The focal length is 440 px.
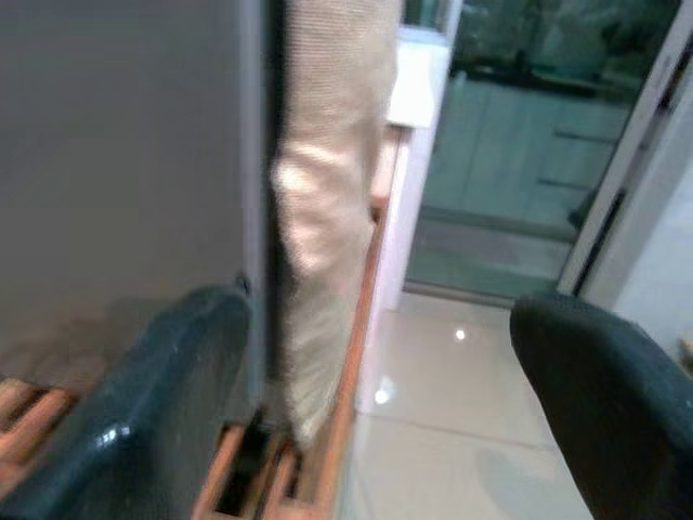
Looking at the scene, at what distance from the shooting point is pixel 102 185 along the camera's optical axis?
0.210m

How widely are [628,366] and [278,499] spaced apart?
0.923ft

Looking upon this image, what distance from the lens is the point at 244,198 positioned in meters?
0.201

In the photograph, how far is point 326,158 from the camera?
19.5 centimetres

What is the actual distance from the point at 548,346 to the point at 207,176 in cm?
16.2

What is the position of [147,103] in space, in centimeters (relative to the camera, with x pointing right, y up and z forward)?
(-8.5, 6.7, 18.4)

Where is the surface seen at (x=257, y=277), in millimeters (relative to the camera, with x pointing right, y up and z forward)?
(-47, -8, 222)

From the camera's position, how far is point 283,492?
29.3 centimetres

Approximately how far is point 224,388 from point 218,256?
5.72 inches

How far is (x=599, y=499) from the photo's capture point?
0.070m

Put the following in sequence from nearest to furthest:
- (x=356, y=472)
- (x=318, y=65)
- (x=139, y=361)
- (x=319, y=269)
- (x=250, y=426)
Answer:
(x=139, y=361), (x=318, y=65), (x=319, y=269), (x=250, y=426), (x=356, y=472)

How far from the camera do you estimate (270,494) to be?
0.290m

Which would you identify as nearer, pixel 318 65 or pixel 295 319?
pixel 318 65

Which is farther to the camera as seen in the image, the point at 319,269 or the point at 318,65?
the point at 319,269

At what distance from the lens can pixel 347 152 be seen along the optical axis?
0.665ft

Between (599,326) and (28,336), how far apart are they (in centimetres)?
32.9

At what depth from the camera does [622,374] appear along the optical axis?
0.066 meters

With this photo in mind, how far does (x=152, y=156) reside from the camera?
197 mm

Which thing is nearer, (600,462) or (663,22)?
(600,462)

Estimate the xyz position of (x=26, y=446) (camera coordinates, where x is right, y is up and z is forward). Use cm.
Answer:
(-22.3, -12.7, 30.2)

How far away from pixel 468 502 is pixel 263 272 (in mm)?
927

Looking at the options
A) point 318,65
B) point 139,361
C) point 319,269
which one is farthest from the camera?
point 319,269
